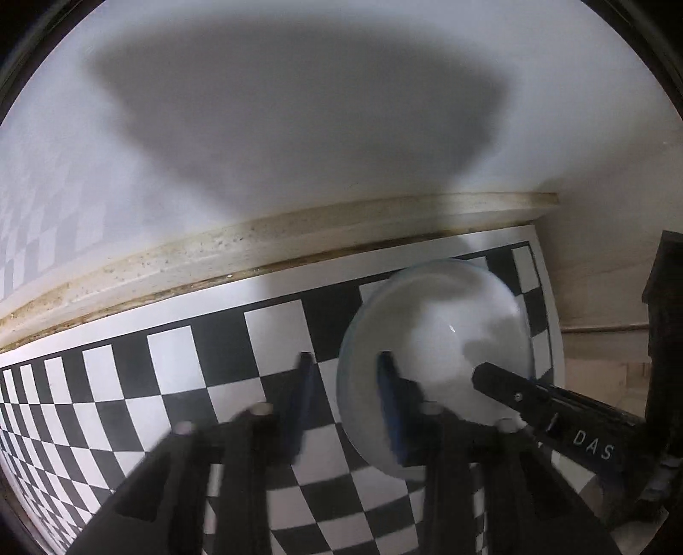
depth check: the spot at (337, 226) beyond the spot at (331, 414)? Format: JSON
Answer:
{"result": false}
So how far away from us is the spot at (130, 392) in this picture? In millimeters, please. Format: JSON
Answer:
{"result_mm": 128}
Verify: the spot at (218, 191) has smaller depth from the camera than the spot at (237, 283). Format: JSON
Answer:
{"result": true}
